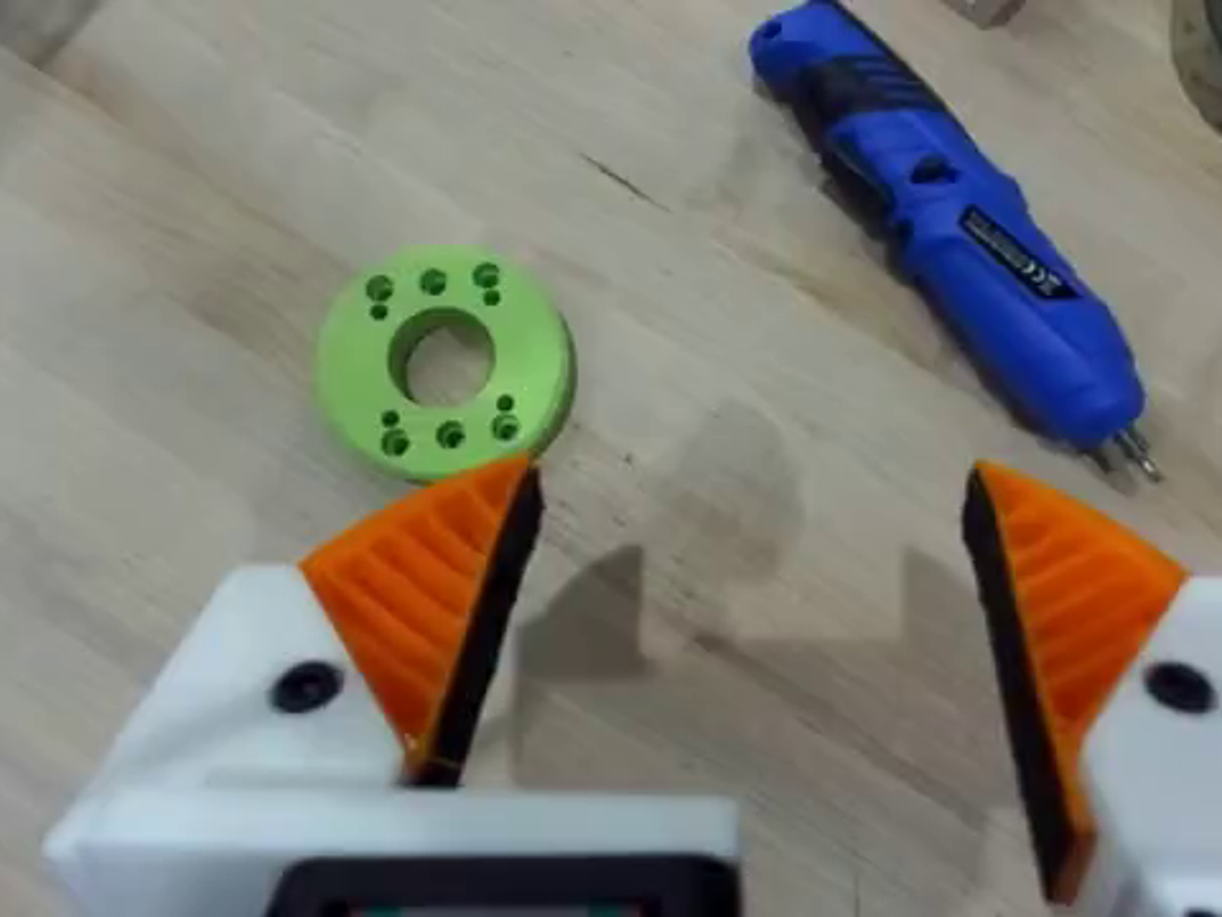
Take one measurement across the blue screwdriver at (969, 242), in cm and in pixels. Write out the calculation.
Physical size ≈ 5.0 cm
Edges: (911, 286), (1024, 202)
Size in pixels = √((1024 - 911)² + (286 - 202)²) = 141 px
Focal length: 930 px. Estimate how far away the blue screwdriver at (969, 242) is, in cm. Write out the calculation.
Depth = focal length · physical size / size in pixels = 930 · 5.0 / 141 = 33.0 cm
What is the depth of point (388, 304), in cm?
33.5
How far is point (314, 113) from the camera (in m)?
0.37
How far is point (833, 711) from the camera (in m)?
0.34
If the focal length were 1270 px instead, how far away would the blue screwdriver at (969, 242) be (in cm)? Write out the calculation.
Depth = focal length · physical size / size in pixels = 1270 · 5.0 / 141 = 45.0 cm
